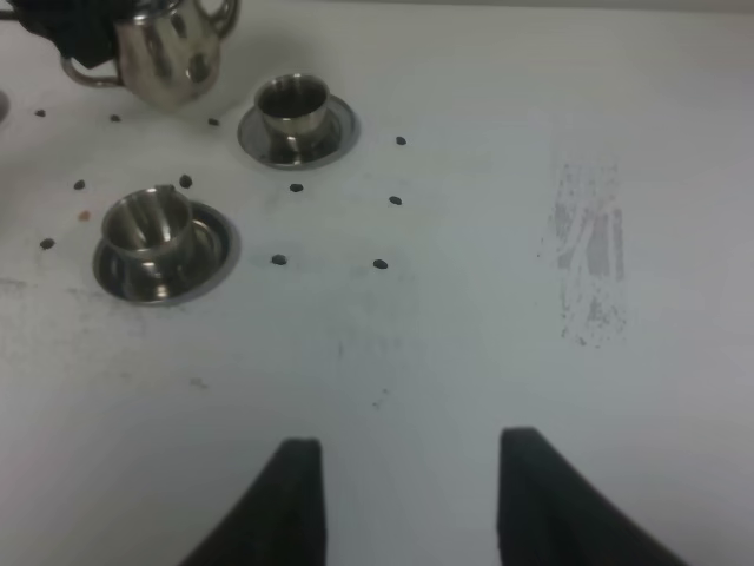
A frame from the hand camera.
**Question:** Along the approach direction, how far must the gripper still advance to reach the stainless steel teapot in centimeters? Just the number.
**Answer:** 37.1

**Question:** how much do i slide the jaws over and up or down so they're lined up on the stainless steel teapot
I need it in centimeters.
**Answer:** left by 12.0, up by 4.1

